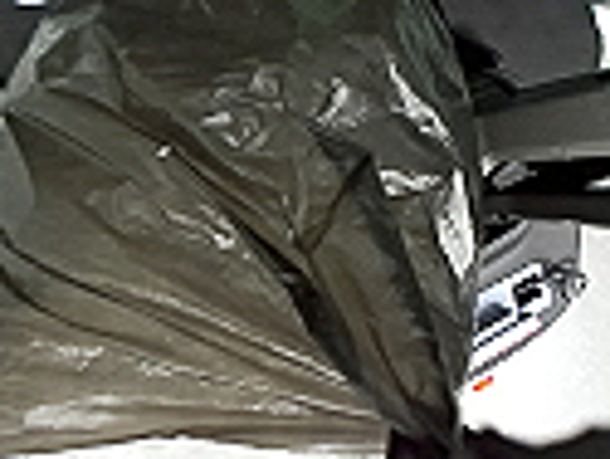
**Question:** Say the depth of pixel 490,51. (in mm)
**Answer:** about 457 mm

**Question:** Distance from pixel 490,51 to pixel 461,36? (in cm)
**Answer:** about 5 cm

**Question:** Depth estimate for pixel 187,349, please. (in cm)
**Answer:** about 15 cm

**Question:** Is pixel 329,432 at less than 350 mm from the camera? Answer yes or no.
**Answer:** yes

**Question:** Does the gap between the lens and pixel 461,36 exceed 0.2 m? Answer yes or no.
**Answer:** yes

